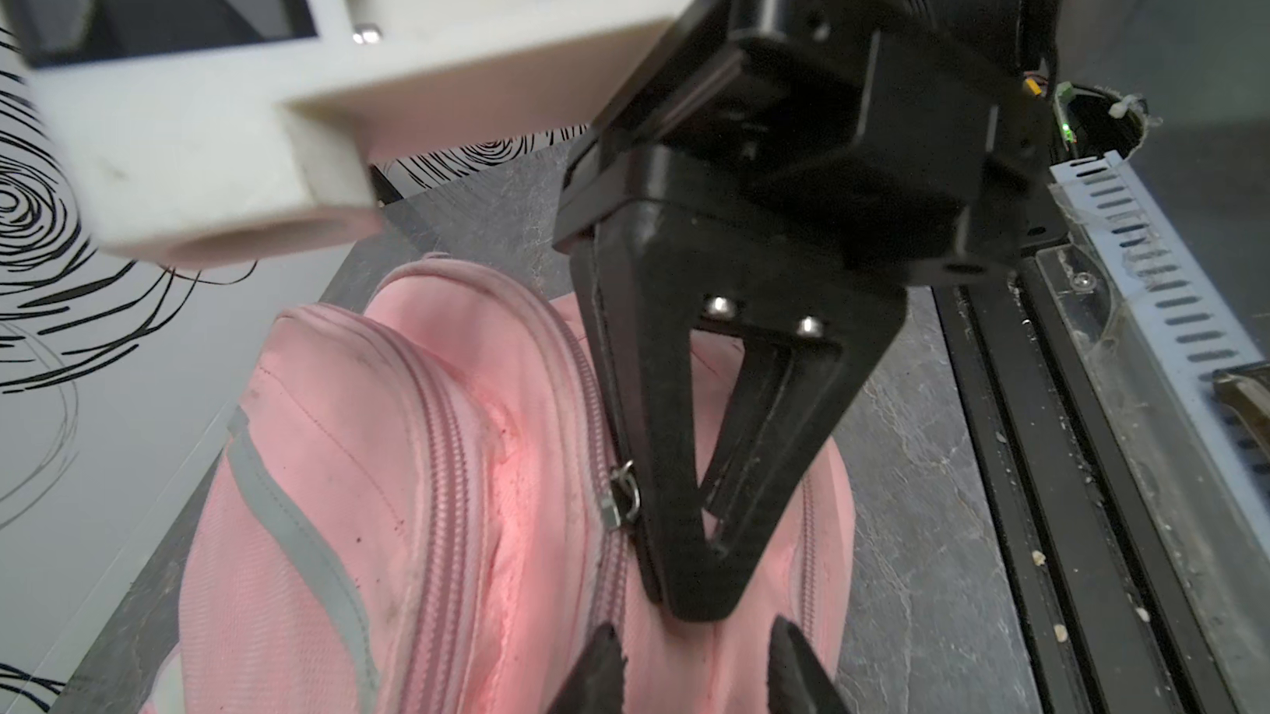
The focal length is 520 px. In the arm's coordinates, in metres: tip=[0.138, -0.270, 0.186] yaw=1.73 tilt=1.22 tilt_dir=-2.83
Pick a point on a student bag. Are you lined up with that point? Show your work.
Student bag: pixel (320, 518)
Spot straight below the gripper: (753, 689)
Error right in the image ≈ -0.094 m
Error up in the image ≈ 0.033 m
Image right, in the arm's axes = (cos(yaw), sin(yaw)) = (cos(1.73), sin(1.73)) = (-0.159, 0.987)
Image up, in the arm's axes = (-sin(yaw), cos(yaw)) = (-0.987, -0.159)
Move = error right × image right + error up × image up = -0.094 × (-0.159, 0.987) + 0.033 × (-0.987, -0.159) = (-0.018, -0.098) m
Goal = tip + move = (0.138, -0.270) + (-0.018, -0.098) = (0.120, -0.368) m
Distance to move = √((-0.018)² + (-0.098)²) = 0.100 m
Lined up (within 0.02 m)? 0.100 ≥ 0.02, so no
